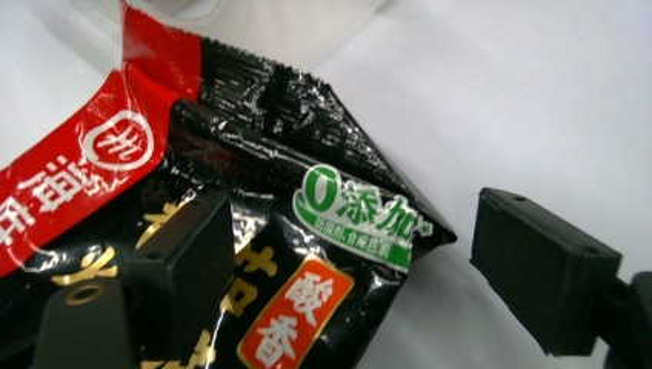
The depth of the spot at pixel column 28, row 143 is 17.1 cm.
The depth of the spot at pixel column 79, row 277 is 9.9 cm.
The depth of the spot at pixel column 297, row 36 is 18.3 cm.
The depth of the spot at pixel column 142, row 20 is 12.2 cm.
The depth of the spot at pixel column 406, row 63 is 16.2 cm.
